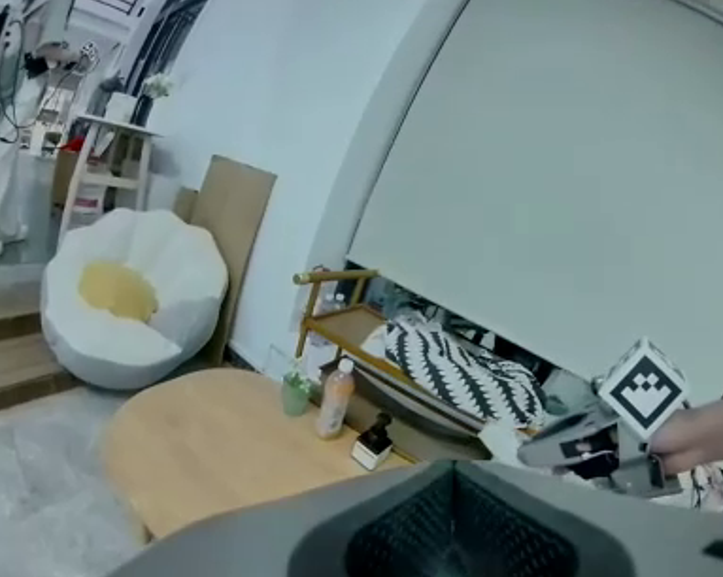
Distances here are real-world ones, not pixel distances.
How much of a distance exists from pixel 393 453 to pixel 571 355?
2.458 ft

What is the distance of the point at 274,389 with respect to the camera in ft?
2.74

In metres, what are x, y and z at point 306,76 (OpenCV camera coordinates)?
(-0.314, -1.002, 1.265)

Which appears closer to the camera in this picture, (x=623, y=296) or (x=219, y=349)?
(x=623, y=296)

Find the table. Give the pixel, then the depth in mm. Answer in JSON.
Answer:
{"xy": [210, 453], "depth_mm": 561}

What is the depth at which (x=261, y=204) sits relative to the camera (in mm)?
1407

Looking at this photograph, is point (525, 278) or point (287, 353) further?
point (287, 353)

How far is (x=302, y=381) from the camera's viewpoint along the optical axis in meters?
0.71

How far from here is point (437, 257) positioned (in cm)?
114.4

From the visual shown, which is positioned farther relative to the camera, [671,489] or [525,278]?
[525,278]

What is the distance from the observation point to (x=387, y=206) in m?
1.26

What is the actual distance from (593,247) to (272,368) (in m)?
1.51

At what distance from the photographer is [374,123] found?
113.5cm

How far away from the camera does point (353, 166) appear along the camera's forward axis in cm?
117.9

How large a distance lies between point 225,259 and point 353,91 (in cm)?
100.6

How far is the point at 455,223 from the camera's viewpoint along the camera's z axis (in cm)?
109.2

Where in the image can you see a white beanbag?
(134,295)

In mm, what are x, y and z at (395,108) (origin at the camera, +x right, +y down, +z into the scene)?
(106, -787, 1161)

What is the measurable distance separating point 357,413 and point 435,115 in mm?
1210
